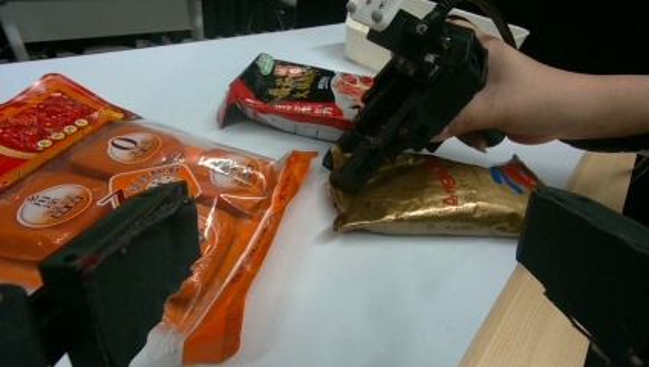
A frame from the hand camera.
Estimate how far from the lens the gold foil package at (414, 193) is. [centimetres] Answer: 23.8 cm
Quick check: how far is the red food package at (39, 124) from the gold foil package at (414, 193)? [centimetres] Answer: 29.4 cm
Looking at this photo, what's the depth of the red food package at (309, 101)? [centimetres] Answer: 33.9 cm
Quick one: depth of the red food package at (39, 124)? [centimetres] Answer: 25.9 cm
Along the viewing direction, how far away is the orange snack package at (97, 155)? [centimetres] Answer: 22.8 cm
